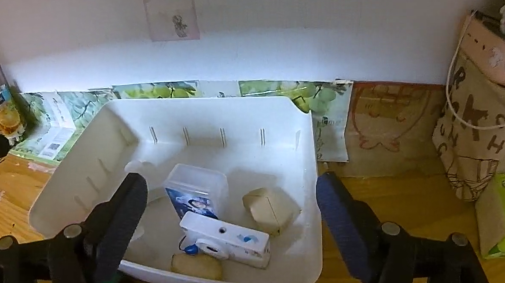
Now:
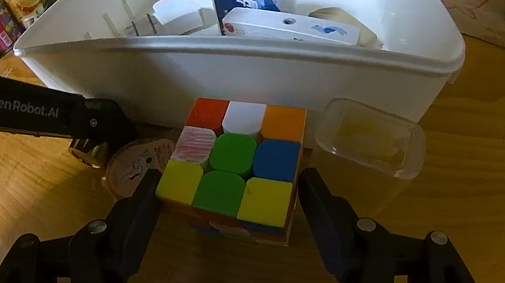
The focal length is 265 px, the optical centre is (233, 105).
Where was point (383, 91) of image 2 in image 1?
out of view
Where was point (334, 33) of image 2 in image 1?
[250, 242]
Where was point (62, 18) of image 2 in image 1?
[56, 189]
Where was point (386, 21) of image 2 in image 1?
[305, 193]
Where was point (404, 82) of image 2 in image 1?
out of view
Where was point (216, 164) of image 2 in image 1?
out of view
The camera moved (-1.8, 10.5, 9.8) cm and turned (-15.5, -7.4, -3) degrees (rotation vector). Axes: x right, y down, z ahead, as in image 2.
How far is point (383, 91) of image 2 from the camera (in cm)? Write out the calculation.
In image 1: out of view, so can't triangulate
Depth: about 9.5 cm
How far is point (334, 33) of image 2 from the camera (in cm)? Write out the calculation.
In image 1: (250, 242)
Lens distortion: too large to triangulate
Depth: about 14.1 cm
